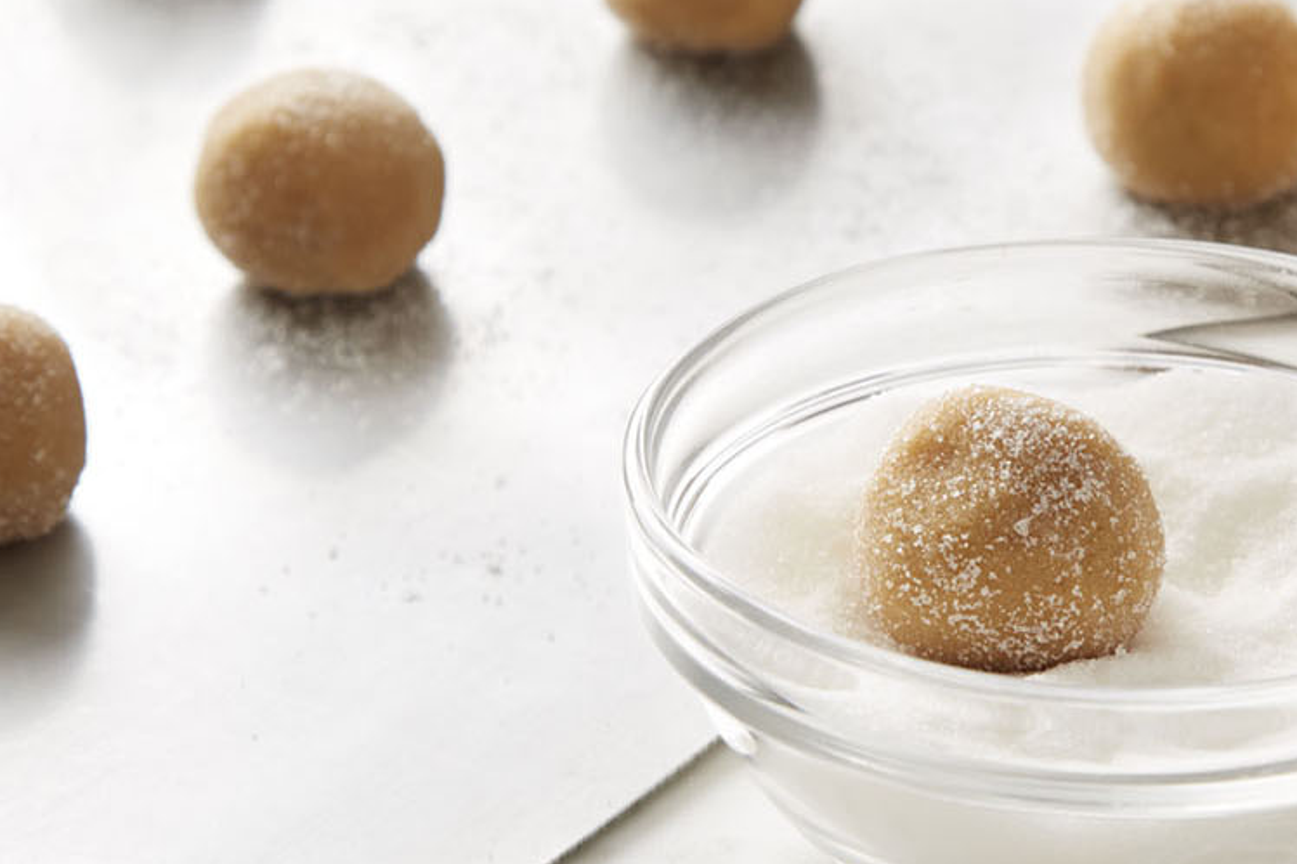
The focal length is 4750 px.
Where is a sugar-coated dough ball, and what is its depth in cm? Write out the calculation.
Position in the image: (1008, 535)
Edge pixels: (864, 502), (1160, 571)
Apparent size = √((1160 − 864)² + (571 − 502)²) = 304 px
True size ≈ 3.2 cm
Distance from the camera = focal length × true size ÷ apparent size = 4750 × 3.2 ÷ 304 = 50.0 cm
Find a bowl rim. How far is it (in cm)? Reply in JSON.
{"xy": [1160, 698], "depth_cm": 46.7}
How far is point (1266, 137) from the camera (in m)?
0.651
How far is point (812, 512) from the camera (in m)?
0.520
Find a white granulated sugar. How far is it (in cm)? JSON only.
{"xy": [1233, 517], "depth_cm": 52.7}
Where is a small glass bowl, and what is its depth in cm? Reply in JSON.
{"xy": [1103, 755], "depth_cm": 47.6}
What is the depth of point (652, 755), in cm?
54.3
